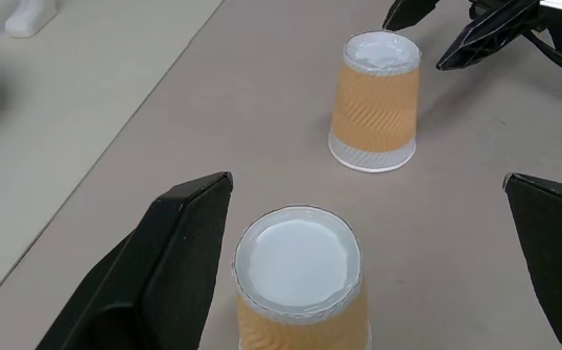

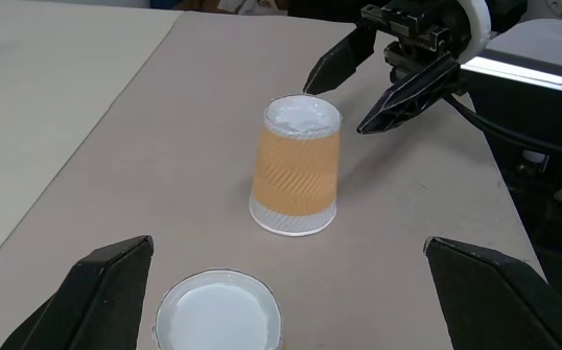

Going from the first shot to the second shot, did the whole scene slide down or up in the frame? down
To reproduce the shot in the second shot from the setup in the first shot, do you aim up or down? up
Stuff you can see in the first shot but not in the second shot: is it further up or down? down
